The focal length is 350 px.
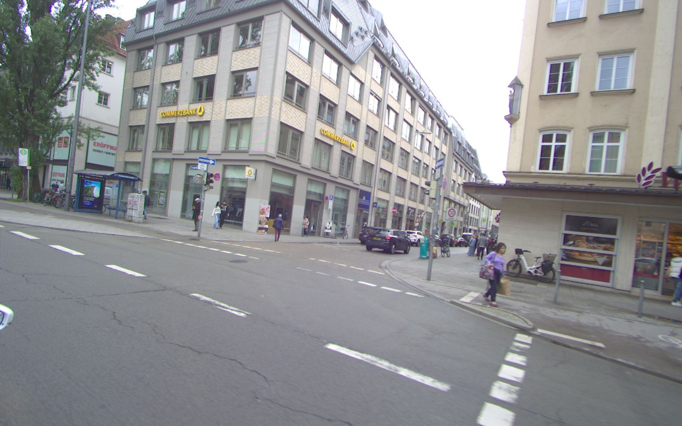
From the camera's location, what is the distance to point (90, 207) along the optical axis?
73.4ft

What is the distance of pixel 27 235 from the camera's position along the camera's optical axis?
1047cm

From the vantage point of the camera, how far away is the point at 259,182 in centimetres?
2326

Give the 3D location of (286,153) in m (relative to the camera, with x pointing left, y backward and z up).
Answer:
(4.53, -28.32, 5.40)

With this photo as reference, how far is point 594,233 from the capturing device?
1362cm

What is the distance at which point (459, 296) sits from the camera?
9155 mm

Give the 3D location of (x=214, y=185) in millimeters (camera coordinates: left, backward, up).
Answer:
(9327, -25533, 2586)

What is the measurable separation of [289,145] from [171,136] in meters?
14.3

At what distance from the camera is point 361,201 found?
3491 cm

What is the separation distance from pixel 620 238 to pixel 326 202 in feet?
67.1

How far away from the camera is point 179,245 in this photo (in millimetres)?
12986

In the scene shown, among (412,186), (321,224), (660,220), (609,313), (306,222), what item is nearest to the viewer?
(609,313)

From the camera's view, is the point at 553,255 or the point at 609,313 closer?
the point at 609,313

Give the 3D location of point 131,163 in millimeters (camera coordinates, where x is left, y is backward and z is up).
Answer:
(19018, -31556, 5157)

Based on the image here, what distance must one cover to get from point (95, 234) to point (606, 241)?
1967cm

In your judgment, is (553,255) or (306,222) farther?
(306,222)

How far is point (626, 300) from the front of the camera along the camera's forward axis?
37.8ft

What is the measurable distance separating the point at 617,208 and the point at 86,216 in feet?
85.0

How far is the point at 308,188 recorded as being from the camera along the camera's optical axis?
2802 cm

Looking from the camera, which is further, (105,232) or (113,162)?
(113,162)

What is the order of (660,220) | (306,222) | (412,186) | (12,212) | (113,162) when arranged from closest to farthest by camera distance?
1. (660,220)
2. (12,212)
3. (306,222)
4. (113,162)
5. (412,186)

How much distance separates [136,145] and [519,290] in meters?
32.4

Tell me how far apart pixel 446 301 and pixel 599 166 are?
10606 mm
